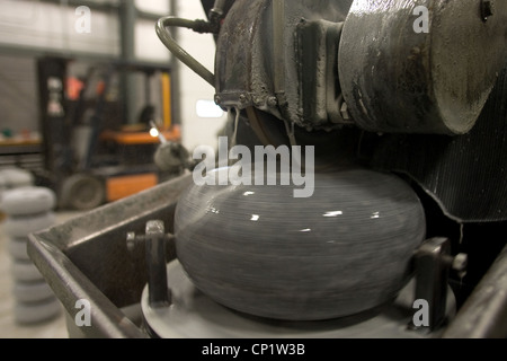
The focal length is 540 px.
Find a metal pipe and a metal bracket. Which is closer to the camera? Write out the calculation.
Metal pipe: pixel (179, 49), depth ≈ 70.6 cm
Metal bracket: pixel (435, 278), depth ≈ 58.6 cm
Compare the depths: 58.6 < 70.6
Answer: metal bracket
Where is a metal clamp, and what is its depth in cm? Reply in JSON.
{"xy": [153, 261], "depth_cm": 65.1}
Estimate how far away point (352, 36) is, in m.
0.601
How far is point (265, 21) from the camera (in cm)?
63.7
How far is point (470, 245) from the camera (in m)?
0.771
